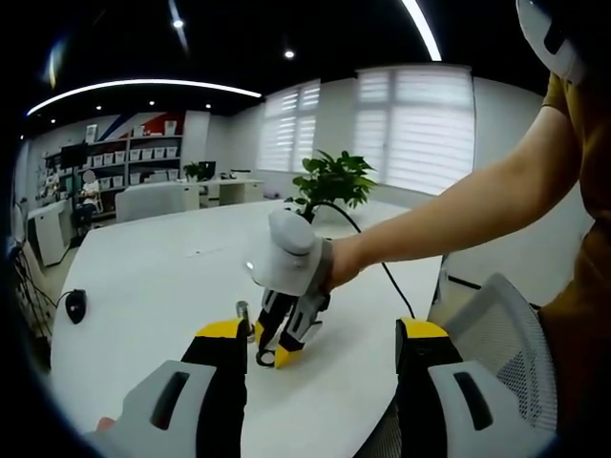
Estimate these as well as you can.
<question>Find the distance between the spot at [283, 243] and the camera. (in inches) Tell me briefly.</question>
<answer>The camera is separated from the spot at [283, 243] by 6.4 inches.</answer>
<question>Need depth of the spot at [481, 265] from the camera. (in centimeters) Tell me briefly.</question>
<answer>The range from the camera to the spot at [481, 265] is 164.3 centimeters.</answer>
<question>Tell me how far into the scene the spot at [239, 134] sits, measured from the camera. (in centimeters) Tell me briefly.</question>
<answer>From the viewpoint of this photo, the spot at [239, 134] is 425.1 centimeters away.</answer>
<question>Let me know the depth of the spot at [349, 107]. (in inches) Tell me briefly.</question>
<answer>From the viewpoint of this photo, the spot at [349, 107] is 94.8 inches away.</answer>
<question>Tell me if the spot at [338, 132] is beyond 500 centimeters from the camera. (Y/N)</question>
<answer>N.</answer>
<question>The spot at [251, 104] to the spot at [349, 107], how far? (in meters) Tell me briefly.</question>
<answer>The distance separating the spot at [251, 104] and the spot at [349, 107] is roughly 2.709 meters.</answer>
